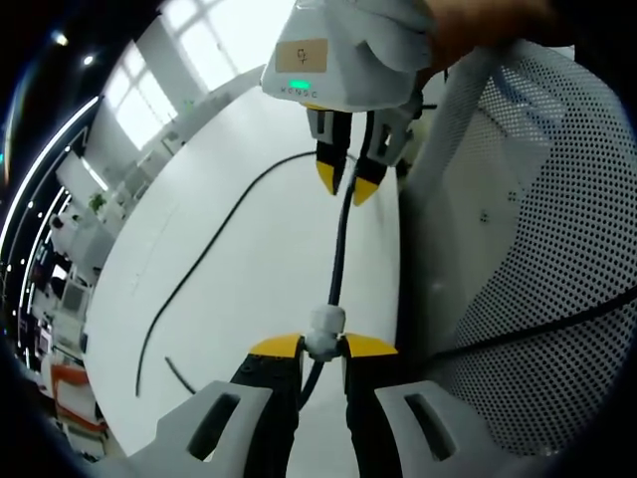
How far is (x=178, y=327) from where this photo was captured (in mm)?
261

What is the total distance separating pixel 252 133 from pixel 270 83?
62.8cm

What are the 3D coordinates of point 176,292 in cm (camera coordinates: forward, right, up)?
(30.4, -25.9, -9.1)

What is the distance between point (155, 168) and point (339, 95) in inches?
128.01

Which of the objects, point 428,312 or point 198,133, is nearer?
point 428,312

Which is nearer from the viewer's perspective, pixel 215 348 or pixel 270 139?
pixel 215 348

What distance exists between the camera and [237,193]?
15.81 inches

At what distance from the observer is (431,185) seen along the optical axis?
0.22m

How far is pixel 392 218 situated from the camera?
0.825ft

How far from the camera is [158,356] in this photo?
0.24 m

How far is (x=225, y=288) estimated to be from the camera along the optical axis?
27.3 centimetres

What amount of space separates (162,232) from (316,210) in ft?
1.45

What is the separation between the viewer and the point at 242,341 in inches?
8.70

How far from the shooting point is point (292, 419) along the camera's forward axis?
5.5 cm

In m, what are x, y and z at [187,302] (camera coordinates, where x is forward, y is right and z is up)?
(0.282, -0.218, -0.099)

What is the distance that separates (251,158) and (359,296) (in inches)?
16.98

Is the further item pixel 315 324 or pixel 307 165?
pixel 307 165

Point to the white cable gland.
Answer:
(325, 328)
